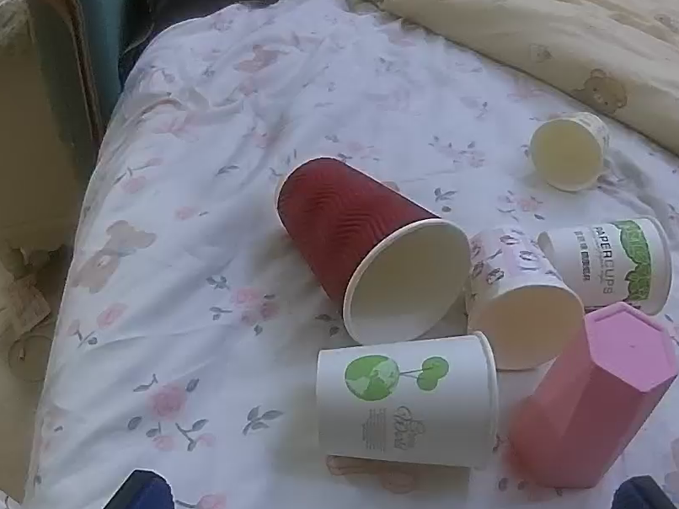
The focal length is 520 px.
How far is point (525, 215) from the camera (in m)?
0.42
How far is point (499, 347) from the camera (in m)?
0.30
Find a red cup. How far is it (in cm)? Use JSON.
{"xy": [385, 258], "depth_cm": 26.8}
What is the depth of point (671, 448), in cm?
29.3
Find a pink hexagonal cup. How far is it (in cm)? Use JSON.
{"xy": [619, 364], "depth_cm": 21.5}
